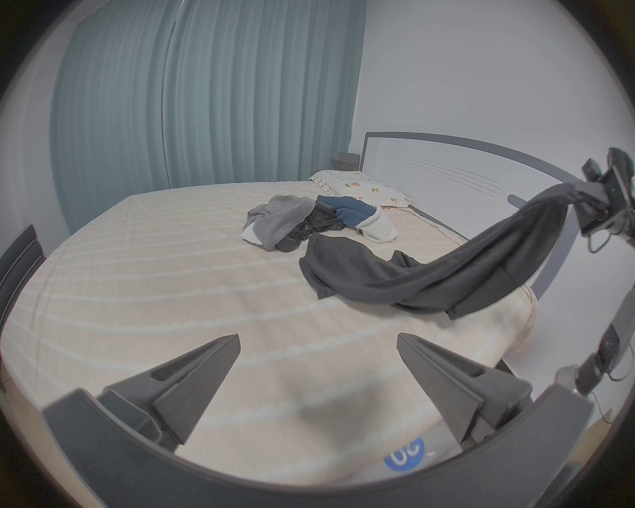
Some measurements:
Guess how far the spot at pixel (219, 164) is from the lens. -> 1.251 metres, roughly.
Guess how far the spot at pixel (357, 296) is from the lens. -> 0.303 metres, roughly.
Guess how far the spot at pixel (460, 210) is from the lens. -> 0.633 metres, roughly.
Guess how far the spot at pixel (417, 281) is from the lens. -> 0.252 metres, roughly.
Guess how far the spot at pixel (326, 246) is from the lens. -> 0.432 metres, roughly.
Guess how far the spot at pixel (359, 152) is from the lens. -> 1.387 metres, roughly.
